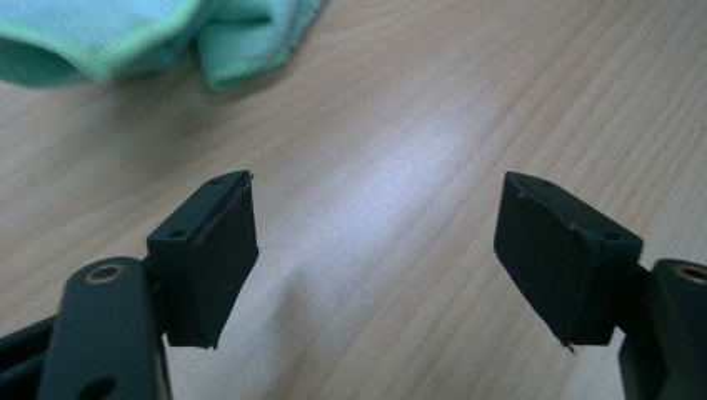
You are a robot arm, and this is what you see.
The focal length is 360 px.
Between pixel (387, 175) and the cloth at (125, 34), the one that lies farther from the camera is pixel (387, 175).
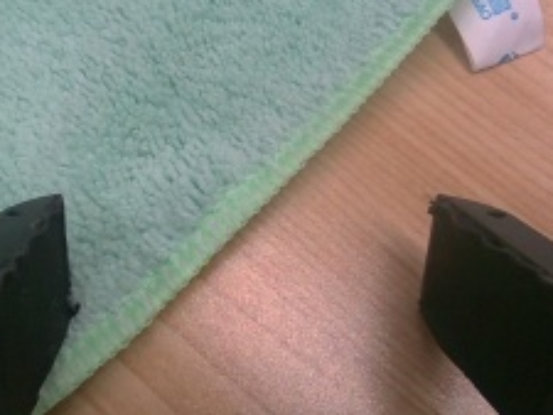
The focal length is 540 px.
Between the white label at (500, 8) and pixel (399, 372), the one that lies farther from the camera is the white label at (500, 8).
